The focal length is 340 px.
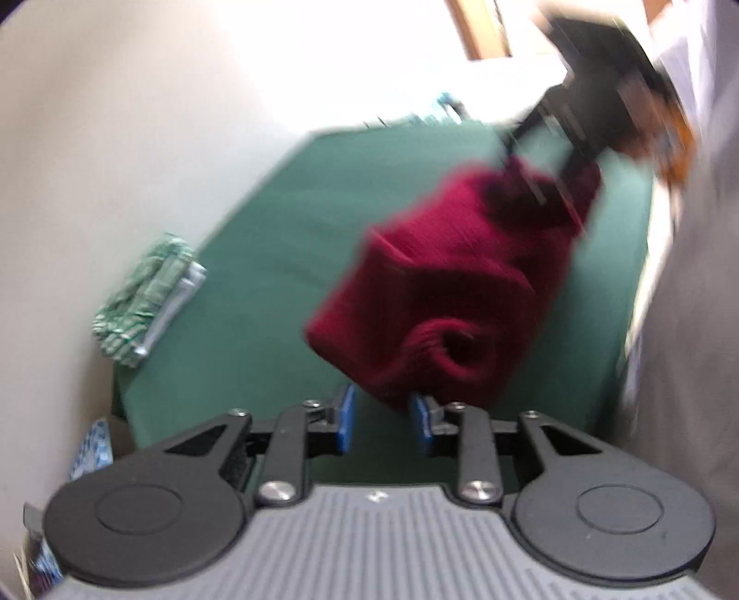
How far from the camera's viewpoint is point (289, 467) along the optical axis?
0.222ft

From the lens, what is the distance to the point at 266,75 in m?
0.63

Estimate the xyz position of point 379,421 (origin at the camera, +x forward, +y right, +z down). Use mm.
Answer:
(267, 0, 92)

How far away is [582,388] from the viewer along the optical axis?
21.0 cm

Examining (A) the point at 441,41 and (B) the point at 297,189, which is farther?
(A) the point at 441,41

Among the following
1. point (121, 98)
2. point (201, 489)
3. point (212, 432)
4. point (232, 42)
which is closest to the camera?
point (201, 489)

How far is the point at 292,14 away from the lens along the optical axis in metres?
0.59

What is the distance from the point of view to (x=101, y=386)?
623mm

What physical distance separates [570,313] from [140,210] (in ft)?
2.50

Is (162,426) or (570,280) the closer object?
(570,280)

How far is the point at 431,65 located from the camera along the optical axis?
0.87 m

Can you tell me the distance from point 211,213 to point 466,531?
78.5 centimetres

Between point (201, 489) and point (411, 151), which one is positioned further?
point (411, 151)

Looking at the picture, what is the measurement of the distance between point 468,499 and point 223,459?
54 millimetres

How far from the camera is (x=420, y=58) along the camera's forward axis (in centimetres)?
84.0

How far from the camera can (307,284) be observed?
410mm

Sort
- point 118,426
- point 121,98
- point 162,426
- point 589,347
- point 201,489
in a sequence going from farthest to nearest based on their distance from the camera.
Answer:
point 118,426 > point 121,98 > point 162,426 > point 589,347 > point 201,489

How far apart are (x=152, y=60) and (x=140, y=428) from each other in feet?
2.30

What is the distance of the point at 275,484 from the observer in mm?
61

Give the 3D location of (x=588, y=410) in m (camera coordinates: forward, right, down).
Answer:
(0.200, 0.144, 0.072)

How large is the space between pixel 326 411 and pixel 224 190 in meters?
0.73

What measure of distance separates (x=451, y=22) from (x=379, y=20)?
304 mm

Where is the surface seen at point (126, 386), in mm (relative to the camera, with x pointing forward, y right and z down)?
(488, -455, 144)
